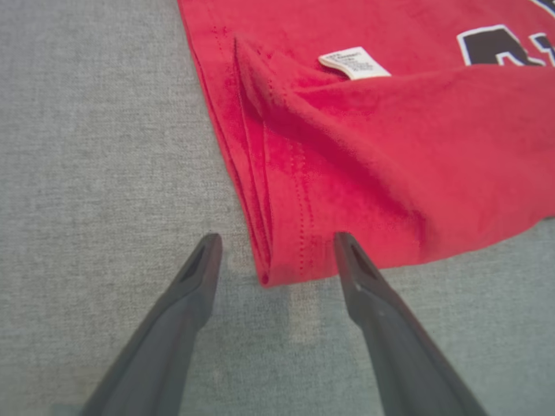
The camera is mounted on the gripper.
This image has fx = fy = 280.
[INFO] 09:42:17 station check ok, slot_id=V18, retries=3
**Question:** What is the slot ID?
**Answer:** The slot ID is V18.

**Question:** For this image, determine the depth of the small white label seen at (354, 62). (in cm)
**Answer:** 13.9

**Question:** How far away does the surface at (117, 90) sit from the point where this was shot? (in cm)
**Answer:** 13.0

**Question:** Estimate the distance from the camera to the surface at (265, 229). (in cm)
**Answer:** 12.0

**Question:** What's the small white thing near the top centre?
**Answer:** It's a small white label with print on it.

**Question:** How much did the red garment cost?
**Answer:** Can't tell from the photo.

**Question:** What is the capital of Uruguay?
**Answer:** Montevideo.

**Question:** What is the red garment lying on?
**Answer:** The red garment is lying on a grey, fabric-like surface.

